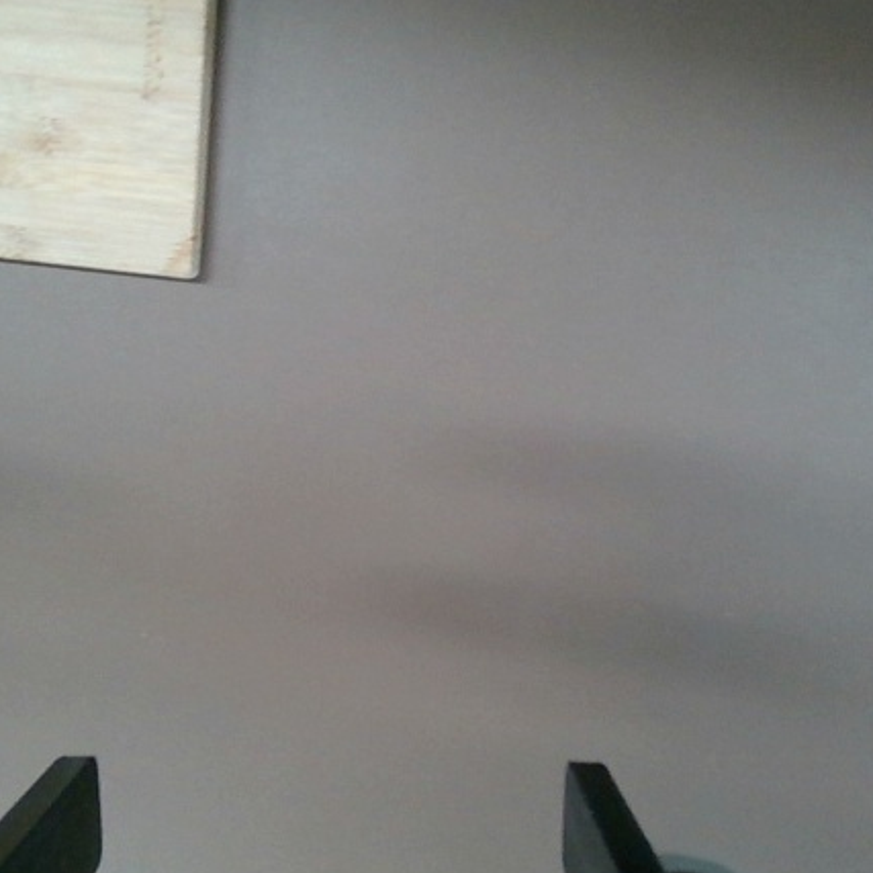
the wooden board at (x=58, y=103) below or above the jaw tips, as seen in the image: above
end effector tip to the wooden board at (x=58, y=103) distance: 15.6 inches
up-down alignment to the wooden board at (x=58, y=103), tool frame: up: 9.1 inches
